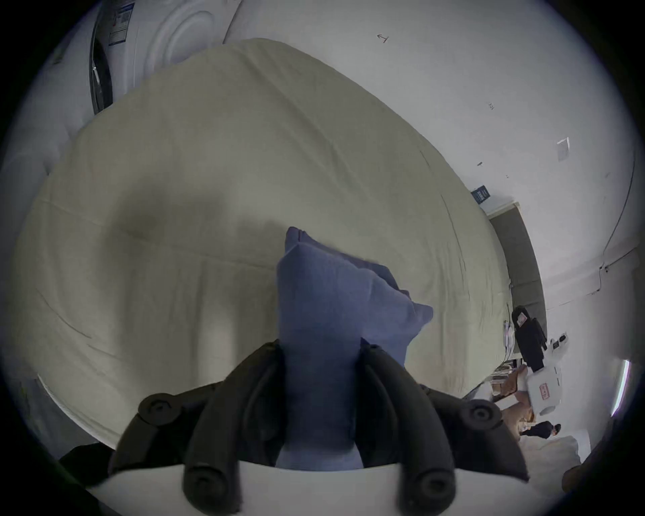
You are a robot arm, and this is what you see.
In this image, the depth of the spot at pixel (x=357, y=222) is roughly 25.4cm.
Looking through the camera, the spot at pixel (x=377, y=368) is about 7.6cm away.
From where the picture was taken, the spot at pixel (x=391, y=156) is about 39.8cm away.
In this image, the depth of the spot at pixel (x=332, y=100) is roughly 36.0cm.
